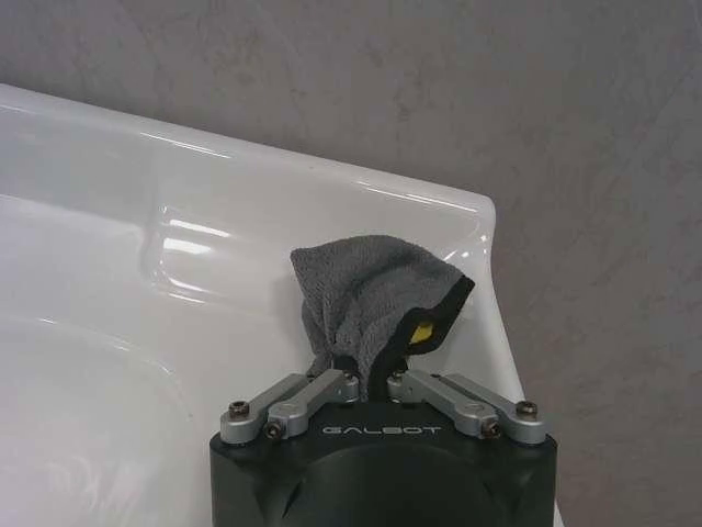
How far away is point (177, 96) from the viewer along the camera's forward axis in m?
0.266

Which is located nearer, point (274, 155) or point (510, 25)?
point (510, 25)

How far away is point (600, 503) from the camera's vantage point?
1.897ft

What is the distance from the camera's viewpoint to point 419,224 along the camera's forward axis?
0.896 feet

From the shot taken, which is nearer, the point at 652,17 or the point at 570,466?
the point at 652,17

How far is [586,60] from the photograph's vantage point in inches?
9.58

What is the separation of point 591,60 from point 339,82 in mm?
146

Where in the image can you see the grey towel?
(368, 291)

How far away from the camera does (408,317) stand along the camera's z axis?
18.7 centimetres

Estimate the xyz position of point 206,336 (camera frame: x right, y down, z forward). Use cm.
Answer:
(-7.8, 4.0, 24.2)

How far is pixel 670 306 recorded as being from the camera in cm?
35.8

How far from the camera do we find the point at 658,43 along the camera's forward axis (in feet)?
0.775

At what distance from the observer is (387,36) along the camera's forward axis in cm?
24.0

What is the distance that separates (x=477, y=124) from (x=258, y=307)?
178 mm

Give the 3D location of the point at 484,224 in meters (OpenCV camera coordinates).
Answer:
(0.089, -0.026, 0.272)

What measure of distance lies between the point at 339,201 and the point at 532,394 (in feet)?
1.028

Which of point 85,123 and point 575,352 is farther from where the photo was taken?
point 575,352

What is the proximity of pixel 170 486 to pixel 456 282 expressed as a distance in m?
0.163
